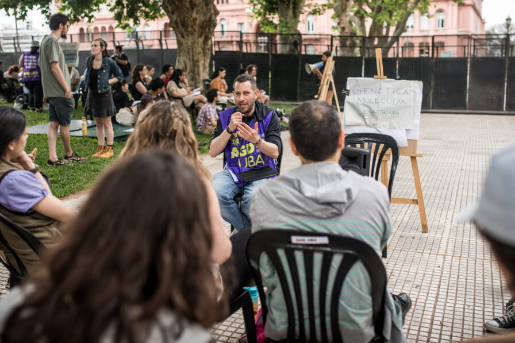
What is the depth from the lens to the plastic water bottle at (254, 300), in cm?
332.6
